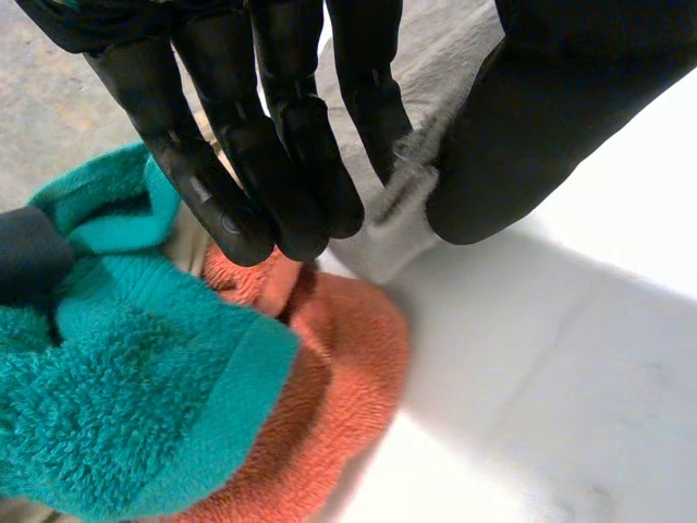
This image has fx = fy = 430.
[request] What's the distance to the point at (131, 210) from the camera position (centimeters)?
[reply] The camera is 18.5 cm from the point at (131, 210).
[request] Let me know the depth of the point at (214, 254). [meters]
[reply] Close to 0.193 m.
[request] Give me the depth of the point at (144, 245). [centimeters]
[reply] Its depth is about 17.8 cm.
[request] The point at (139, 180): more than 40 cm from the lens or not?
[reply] No.
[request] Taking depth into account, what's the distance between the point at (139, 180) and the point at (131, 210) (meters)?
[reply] Around 0.014 m, point to point.
